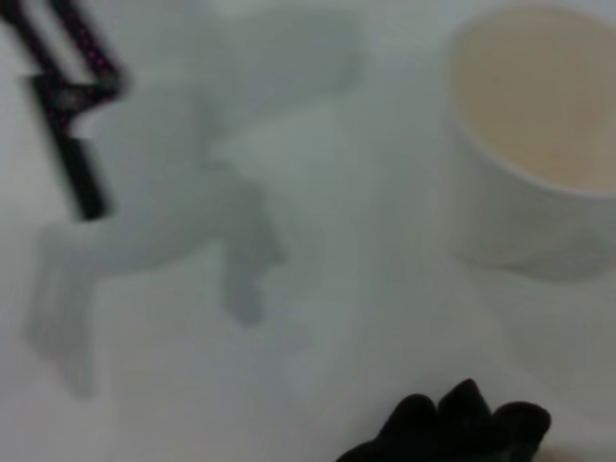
depth reading for point 445,351: 9.5 inches
proximity winner point 168,145 vs point 533,399: point 533,399
point 5,60 vs point 59,289 closest: point 59,289
